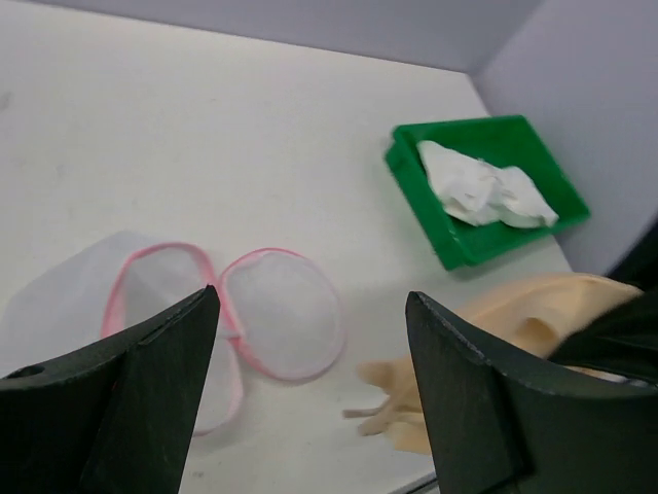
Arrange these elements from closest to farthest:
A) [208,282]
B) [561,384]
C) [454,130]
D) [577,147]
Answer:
[561,384] → [208,282] → [454,130] → [577,147]

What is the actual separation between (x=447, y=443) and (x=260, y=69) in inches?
26.06

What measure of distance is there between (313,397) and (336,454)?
0.064 metres

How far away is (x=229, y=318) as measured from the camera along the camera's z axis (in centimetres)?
40.9

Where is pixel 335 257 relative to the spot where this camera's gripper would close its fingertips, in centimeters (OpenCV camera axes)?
(1.7, -0.7, 39.9)

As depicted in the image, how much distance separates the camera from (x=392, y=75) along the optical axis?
794 millimetres

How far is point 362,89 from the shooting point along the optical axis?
0.737m

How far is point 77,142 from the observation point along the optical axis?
0.471 m

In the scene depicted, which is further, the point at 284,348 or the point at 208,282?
the point at 284,348

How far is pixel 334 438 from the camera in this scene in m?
0.442

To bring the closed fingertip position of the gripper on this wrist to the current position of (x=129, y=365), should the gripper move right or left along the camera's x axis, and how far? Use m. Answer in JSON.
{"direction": "left", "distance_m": 0.036}

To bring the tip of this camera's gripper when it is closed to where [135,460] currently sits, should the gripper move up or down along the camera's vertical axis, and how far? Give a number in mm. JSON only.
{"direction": "down", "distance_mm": 28}

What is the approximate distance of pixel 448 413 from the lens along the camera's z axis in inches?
3.88

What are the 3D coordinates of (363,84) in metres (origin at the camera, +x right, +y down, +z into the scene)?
(0.067, -0.305, 0.743)

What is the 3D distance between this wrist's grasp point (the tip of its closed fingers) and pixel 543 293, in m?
0.134

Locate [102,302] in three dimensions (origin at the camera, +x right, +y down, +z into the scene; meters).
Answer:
(-0.229, 0.053, 0.406)

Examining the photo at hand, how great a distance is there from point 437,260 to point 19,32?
2.107 feet

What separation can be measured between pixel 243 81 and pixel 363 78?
0.244 m

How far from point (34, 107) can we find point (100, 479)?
0.538 m

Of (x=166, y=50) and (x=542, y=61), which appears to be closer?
(x=166, y=50)

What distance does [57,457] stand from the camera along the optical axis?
6.4cm

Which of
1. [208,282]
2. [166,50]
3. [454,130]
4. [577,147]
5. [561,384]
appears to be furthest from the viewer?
[577,147]

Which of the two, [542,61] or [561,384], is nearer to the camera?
[561,384]

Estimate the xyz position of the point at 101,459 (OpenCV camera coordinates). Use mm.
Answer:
(-42, 39, 74)

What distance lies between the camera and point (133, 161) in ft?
1.604

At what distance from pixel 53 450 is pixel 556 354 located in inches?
9.95

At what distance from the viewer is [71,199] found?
439 mm
